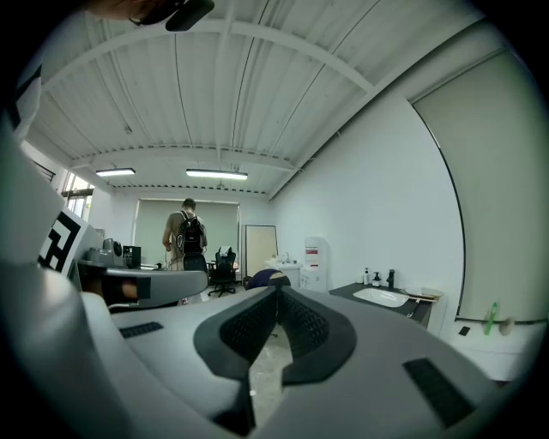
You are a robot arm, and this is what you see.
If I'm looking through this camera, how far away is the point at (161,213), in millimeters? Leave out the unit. 3423
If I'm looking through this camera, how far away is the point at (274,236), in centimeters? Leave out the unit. 407.7
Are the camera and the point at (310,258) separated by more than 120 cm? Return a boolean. true
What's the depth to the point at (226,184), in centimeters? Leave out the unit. 369.8
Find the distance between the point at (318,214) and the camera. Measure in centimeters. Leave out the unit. 211.3
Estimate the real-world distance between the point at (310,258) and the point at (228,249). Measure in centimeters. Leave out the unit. 230.6
